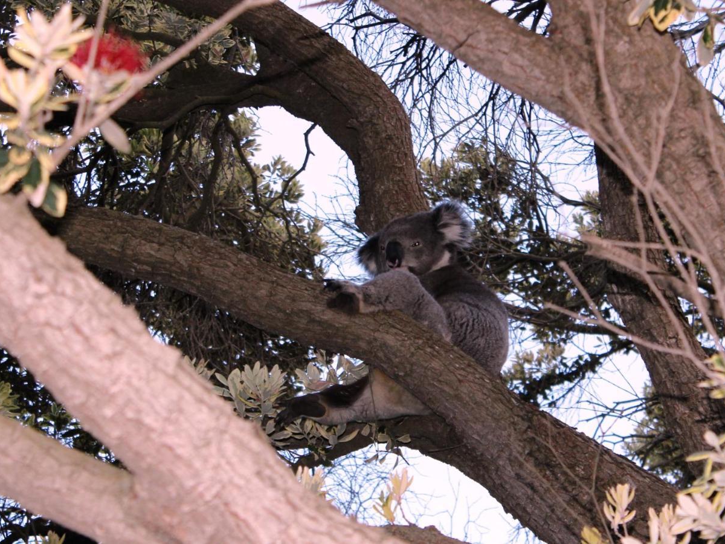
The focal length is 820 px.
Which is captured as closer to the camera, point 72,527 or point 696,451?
point 72,527

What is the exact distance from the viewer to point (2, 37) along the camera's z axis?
5.52 metres

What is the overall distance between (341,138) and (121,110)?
1359 millimetres

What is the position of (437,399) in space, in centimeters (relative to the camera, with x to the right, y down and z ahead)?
(30, 51, 328)

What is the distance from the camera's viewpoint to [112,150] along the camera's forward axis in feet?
17.7

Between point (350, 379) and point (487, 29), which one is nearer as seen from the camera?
point (487, 29)

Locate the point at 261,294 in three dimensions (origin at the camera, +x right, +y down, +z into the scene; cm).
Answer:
(-42, 9, 336)

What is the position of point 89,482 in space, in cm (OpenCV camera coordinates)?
(-53, 41, 158)

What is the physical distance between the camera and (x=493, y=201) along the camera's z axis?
16.7 feet

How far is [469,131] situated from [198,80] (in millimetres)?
1954

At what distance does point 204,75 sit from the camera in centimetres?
543

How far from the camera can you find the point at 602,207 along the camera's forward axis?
4203mm

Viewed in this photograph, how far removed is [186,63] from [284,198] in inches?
49.8

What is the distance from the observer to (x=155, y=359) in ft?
4.80

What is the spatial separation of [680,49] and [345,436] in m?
2.60

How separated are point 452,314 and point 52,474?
344 centimetres

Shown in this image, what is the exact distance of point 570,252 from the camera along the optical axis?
505cm

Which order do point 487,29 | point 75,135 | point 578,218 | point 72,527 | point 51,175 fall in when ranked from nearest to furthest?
point 75,135
point 72,527
point 487,29
point 51,175
point 578,218

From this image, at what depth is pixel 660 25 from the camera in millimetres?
2155

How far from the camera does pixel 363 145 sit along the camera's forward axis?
16.3ft

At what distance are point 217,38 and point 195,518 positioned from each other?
445cm

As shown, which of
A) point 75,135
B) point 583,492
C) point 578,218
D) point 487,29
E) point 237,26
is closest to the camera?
point 75,135

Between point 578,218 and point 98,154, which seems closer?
point 98,154
